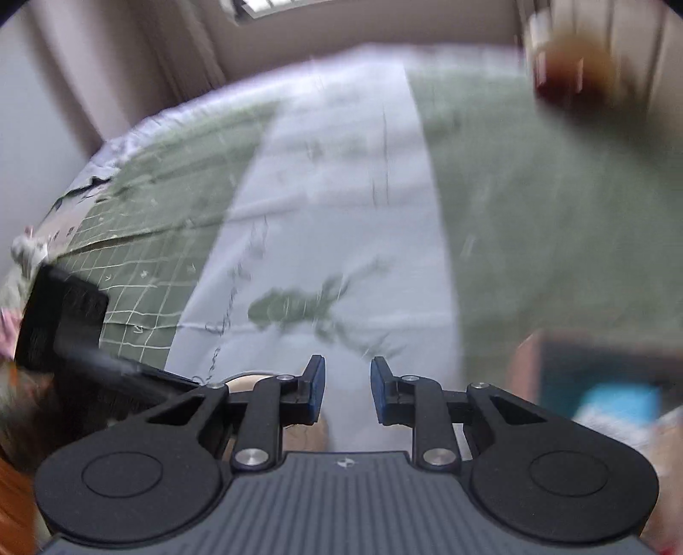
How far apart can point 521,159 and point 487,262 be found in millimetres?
222

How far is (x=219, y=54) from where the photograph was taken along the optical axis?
1.476 meters

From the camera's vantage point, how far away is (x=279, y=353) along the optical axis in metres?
0.289

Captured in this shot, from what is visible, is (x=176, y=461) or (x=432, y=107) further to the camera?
(x=432, y=107)

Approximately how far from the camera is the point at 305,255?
1.171ft

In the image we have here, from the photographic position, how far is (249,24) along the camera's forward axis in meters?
1.326

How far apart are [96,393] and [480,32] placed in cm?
205.1

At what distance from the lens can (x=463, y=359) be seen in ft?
0.813

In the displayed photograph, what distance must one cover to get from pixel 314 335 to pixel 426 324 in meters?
0.103

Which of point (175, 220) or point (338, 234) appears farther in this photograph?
point (175, 220)

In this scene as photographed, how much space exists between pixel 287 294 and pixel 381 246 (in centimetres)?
11.3

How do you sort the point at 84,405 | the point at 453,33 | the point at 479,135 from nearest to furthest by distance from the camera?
1. the point at 84,405
2. the point at 479,135
3. the point at 453,33

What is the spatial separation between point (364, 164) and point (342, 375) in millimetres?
316

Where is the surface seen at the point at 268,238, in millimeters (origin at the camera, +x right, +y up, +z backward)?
(-97, 62, -387)

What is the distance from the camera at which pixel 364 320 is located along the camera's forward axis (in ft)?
0.955

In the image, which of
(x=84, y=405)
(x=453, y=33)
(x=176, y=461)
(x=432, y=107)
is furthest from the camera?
(x=453, y=33)

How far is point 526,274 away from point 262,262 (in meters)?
0.290

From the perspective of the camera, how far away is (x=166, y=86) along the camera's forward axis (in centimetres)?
152.7

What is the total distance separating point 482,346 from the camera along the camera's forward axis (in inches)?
9.85

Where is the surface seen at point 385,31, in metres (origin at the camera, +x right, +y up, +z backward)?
(0.215, 1.438, -1.338)

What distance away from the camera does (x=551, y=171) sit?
14.37 inches

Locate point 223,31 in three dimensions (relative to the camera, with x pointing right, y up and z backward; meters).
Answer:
(-0.753, 1.565, -1.351)

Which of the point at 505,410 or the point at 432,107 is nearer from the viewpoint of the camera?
the point at 505,410
